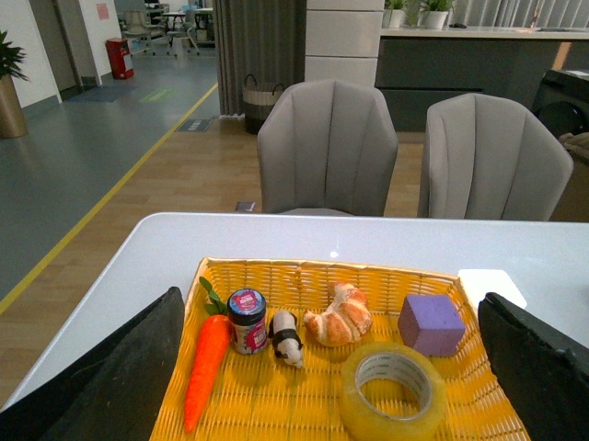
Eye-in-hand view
To set a cup at the far left of the pair in the image, next to which object should it go, the tape or the carrot? the carrot
Is there more horizontal room between the tape and the left edge of the photo than between it and the right edge? yes
If the image were flipped top-to-bottom, would the carrot lie to the left or right of the purple cube at column 433, row 328? left
Someone facing the camera is told to glance toward the purple cube at column 433, row 328. With 12 o'clock straight ahead, should they glance nearer 9 o'clock or 3 o'clock? 9 o'clock
